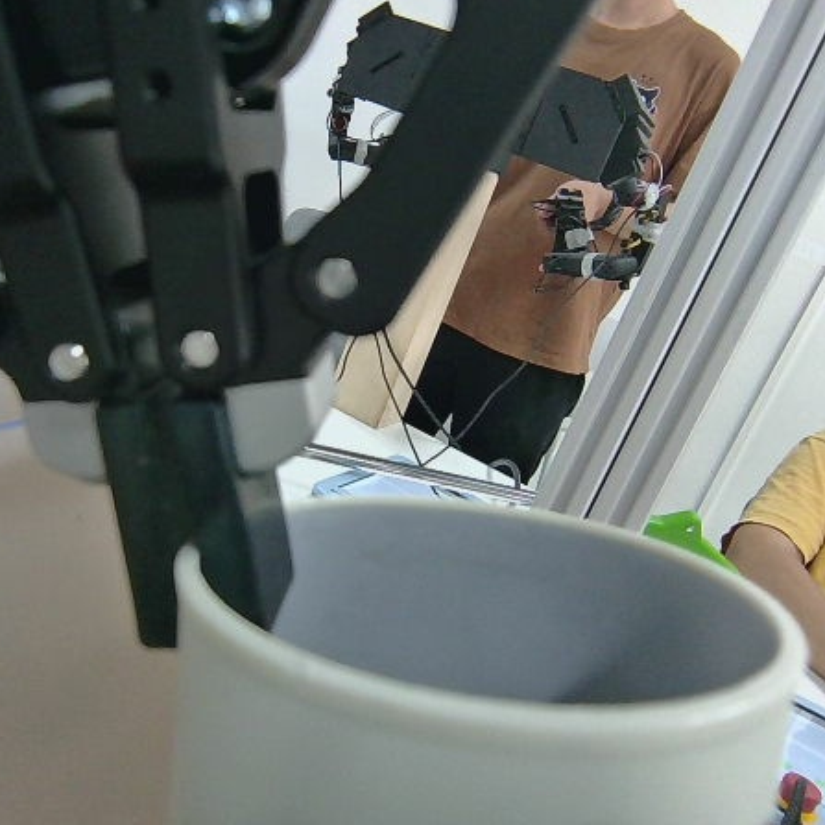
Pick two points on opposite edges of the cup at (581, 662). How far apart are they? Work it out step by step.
True span ≈ 7.6 cm
Edges: (179, 662), (803, 662)
Span in pixels = 803 − 179 = 624 px
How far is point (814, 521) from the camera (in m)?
1.180
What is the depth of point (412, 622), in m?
0.157
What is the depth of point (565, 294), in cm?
152.5
